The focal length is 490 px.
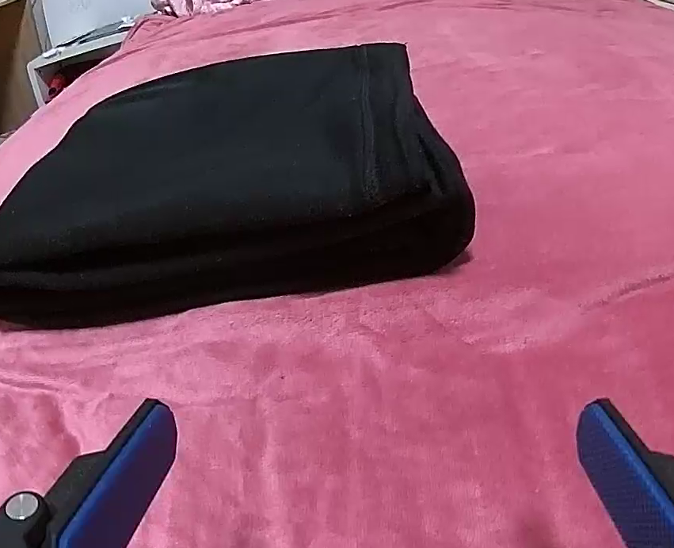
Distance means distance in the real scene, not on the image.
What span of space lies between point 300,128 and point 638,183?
0.746 feet

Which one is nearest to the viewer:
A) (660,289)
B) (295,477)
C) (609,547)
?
(609,547)

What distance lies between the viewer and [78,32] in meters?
1.526

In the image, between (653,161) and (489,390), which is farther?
(653,161)

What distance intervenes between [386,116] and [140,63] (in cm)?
65.9

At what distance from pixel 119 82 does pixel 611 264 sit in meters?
0.678

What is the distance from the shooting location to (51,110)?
609 millimetres

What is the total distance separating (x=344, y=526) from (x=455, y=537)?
40 millimetres

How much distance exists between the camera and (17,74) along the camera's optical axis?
5.490 ft

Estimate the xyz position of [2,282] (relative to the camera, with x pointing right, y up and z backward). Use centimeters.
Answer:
(-18.6, -0.5, -22.5)

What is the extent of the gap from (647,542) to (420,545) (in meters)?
0.100

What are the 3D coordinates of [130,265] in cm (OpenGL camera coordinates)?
(-10.4, 0.4, -22.9)

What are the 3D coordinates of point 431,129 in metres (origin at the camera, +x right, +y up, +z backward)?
(0.047, 0.072, -0.234)

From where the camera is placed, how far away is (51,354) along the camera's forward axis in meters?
0.239

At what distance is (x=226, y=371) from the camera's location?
0.221 meters

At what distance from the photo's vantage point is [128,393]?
0.217m

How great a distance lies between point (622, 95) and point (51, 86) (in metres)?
1.825

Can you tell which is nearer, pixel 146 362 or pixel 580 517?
pixel 580 517

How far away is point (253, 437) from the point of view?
0.638 feet

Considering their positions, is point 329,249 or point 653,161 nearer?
point 329,249

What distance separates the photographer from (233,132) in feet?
0.884

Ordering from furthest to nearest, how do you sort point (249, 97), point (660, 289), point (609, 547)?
point (249, 97)
point (660, 289)
point (609, 547)

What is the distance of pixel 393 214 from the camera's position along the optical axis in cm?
21.4
